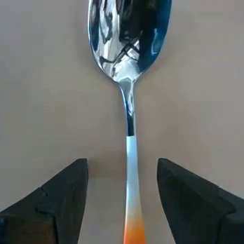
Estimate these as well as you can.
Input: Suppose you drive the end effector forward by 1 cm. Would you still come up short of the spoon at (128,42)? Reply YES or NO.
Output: YES.
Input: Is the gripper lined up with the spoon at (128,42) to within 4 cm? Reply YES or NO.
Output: NO.
